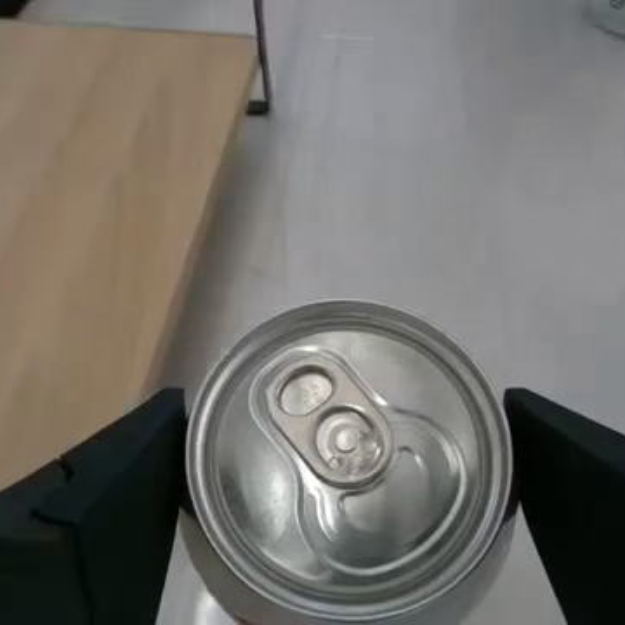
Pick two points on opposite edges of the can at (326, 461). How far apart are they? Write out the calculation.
Physical span ≈ 5.3 cm
Edges: (186, 463), (510, 460)
Span in pixels = √((510 − 186)² + (463 − 460)²) = 324 px
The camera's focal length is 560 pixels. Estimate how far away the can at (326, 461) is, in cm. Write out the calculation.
Distance = focal length × physical span / span in pixels = 560 × 5.3 / 324 = 9.2 cm
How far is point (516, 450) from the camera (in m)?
0.099
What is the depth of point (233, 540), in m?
0.089
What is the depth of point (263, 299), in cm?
27.4
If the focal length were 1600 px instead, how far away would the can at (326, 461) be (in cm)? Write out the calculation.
Distance = focal length × physical span / span in pixels = 1600 × 5.3 / 324 = 26.2 cm
